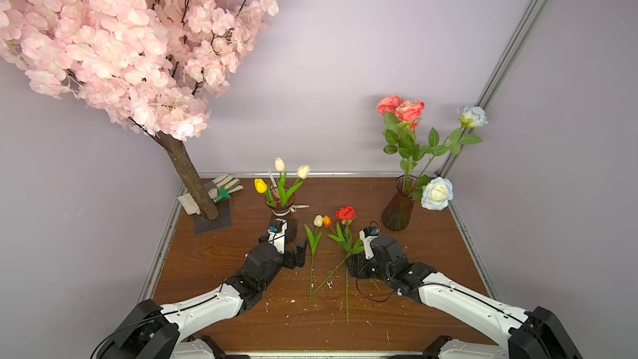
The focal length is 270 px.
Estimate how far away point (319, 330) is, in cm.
81.9
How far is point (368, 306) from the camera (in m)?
0.864
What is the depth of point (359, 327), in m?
0.822
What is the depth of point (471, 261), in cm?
96.8
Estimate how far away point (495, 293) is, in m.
0.933
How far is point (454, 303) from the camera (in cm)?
52.0
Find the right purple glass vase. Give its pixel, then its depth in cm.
(396, 214), 97.8 cm
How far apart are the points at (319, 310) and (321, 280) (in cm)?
9.7
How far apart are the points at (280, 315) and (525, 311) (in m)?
0.615
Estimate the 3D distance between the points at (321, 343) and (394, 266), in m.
0.340
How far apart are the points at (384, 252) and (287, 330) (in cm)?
39.7
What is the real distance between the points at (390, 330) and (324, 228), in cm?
40.5
